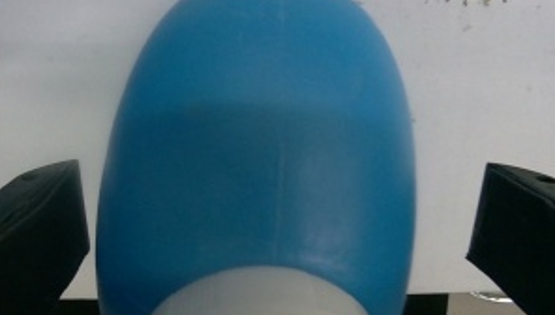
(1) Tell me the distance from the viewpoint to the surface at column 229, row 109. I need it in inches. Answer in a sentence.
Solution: The surface at column 229, row 109 sits 2.9 in from the camera.
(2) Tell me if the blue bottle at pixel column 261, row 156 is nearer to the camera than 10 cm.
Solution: yep
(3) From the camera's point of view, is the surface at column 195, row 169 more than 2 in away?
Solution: yep
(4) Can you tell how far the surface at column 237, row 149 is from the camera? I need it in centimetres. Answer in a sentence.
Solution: Relative to the camera, the surface at column 237, row 149 sits at a depth of 7.1 cm.
